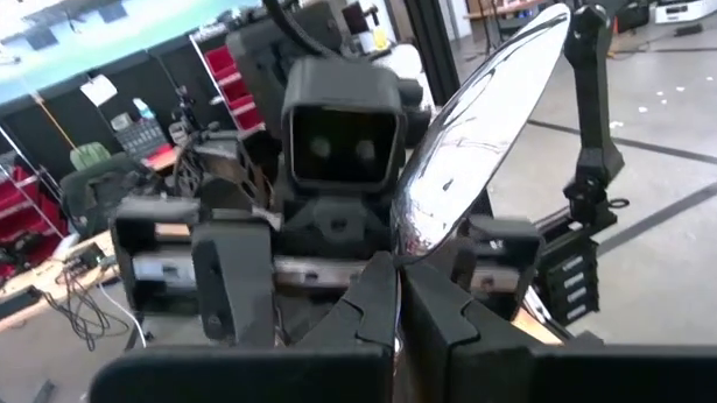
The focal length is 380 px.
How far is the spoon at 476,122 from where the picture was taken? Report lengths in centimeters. 9.8 centimetres.
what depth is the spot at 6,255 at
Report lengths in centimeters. 212.9 centimetres.
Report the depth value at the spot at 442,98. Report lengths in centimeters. 55.9 centimetres.
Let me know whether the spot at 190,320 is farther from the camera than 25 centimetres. Nope.
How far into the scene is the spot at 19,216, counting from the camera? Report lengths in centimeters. 397.2 centimetres.
